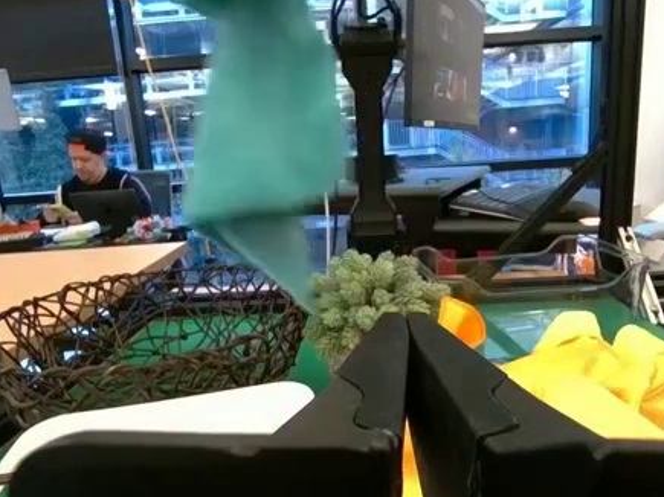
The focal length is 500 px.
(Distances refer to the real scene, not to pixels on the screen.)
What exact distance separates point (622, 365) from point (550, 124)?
3403 mm

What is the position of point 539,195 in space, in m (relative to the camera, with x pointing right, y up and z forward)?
(0.493, 0.125, 1.159)

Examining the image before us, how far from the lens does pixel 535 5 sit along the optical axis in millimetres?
3216

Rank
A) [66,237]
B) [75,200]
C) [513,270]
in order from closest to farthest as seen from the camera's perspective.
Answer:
1. [513,270]
2. [66,237]
3. [75,200]

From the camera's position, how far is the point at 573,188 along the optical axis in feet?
2.33

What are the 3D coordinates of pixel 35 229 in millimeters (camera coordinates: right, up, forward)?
(-1319, 85, 2223)

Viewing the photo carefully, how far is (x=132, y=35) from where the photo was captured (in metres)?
3.21

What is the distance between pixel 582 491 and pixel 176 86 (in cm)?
360.4

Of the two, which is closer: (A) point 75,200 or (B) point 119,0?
(A) point 75,200

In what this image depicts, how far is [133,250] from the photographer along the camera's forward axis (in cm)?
126.0

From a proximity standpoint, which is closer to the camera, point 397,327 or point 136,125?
point 397,327

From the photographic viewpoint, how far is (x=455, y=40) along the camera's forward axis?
1211 mm

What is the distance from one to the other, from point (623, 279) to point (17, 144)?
3.71 m

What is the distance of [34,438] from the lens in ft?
1.09

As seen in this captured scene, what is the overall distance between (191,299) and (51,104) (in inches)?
121.91

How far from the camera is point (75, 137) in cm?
259.2

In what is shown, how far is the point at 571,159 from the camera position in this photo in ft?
11.28

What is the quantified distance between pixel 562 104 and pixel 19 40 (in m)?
3.56

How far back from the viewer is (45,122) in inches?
130.21

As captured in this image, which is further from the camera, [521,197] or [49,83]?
[49,83]

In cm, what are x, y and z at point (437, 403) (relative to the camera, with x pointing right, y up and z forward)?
(1.6, -2.4, 7.5)

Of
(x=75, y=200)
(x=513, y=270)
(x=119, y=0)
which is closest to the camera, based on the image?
(x=513, y=270)

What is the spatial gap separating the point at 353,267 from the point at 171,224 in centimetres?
184.3
